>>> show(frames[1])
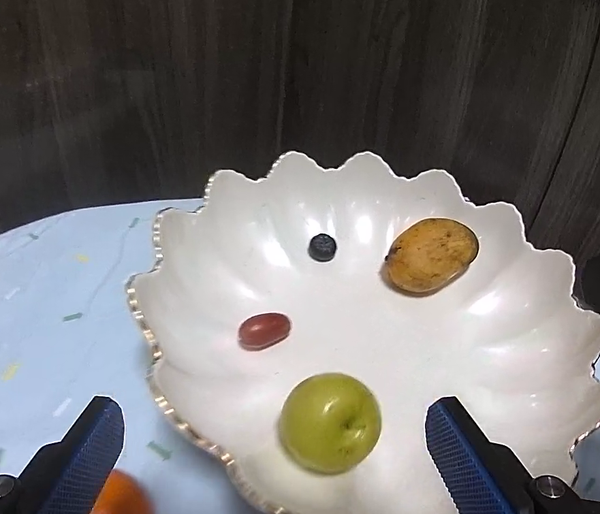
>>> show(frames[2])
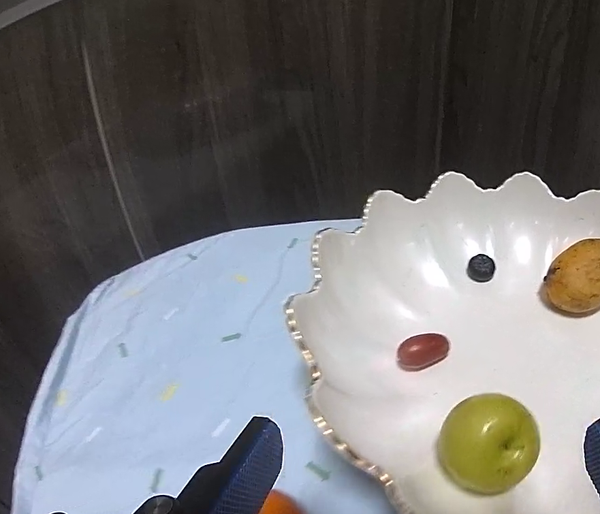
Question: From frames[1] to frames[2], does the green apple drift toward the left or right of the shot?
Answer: right

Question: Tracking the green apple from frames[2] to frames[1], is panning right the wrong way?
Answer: yes

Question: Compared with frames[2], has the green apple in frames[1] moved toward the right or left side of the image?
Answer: left

